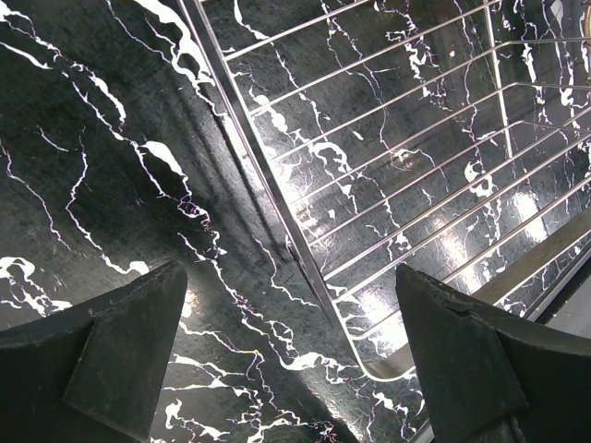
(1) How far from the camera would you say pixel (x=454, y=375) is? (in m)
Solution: 0.097 metres
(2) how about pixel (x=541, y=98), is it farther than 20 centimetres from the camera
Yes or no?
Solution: Yes
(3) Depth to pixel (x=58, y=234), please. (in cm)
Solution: 20.0 centimetres
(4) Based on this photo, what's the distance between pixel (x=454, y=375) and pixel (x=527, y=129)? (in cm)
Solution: 31.3 centimetres
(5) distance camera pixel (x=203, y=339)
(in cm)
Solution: 25.0 centimetres
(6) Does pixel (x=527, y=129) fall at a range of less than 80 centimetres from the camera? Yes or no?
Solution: Yes
